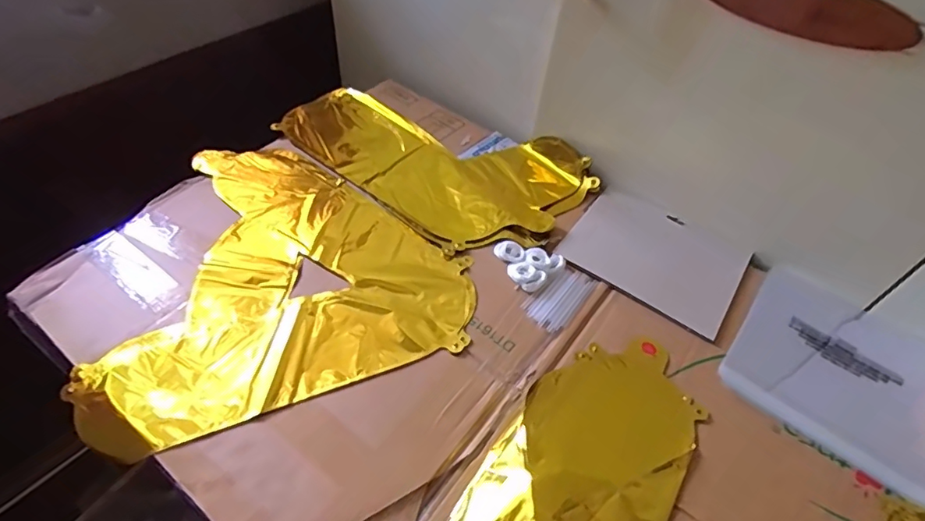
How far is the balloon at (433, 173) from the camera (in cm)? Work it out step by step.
Opposite edges: (272, 128), (582, 202)
True size ~ 43.5 cm
Size in the image = sqrt((582 - 272)**2 + (202 - 128)**2) = 319 px
Focal length ~ 510 px
Depth = focal length * true size / size in the image = 510 * 43.5 / 319 = 69.5 cm
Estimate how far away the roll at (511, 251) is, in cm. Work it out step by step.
Opposite edges: (493, 251), (524, 251)
True size ~ 3.7 cm
Size in the image = 524 - 493 = 31 px
Depth = focal length * true size / size in the image = 510 * 3.7 / 31 = 60.9 cm
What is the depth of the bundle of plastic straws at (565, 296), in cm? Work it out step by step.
Opposite edges: (578, 271), (537, 324)
True size ~ 7.3 cm
Size in the image = sqrt((578 - 537)**2 + (324 - 271)**2) = 67 px
Depth = focal length * true size / size in the image = 510 * 7.3 / 67 = 55.6 cm
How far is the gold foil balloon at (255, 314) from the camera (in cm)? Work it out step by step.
Opposite edges: (60, 394), (467, 257)
True size ~ 47.3 cm
Size in the image = sqrt((467 - 60)**2 + (394 - 257)**2) = 429 px
Depth = focal length * true size / size in the image = 510 * 47.3 / 429 = 56.2 cm
